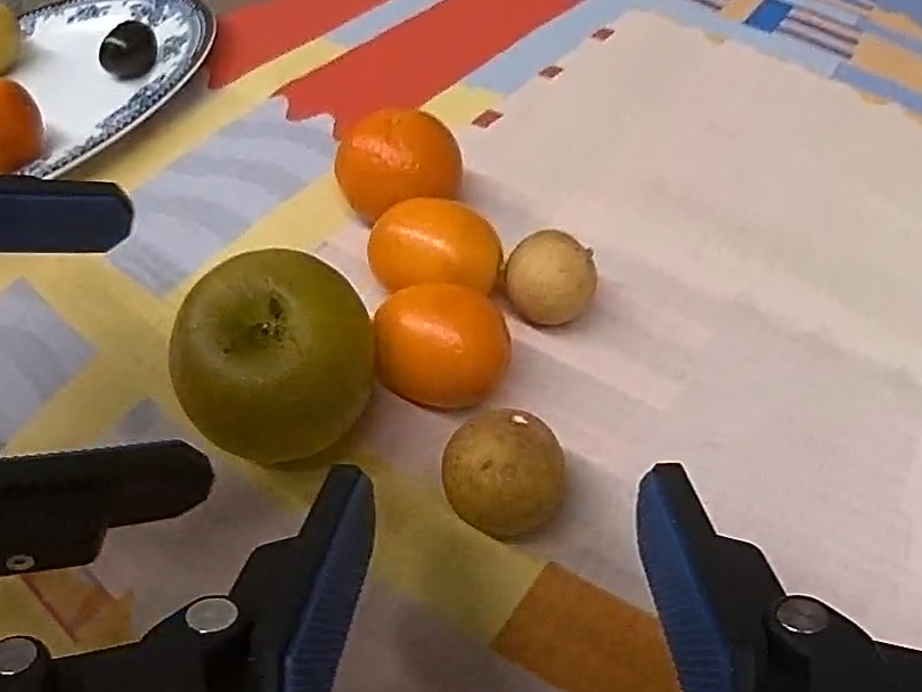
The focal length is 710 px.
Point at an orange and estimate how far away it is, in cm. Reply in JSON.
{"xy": [440, 338], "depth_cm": 16.5}
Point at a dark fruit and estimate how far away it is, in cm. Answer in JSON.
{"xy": [130, 50], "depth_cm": 28.3}
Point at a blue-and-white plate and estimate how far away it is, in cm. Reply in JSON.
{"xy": [86, 106], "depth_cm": 27.8}
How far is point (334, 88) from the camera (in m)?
0.289
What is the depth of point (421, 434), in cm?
17.4
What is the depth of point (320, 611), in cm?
8.4
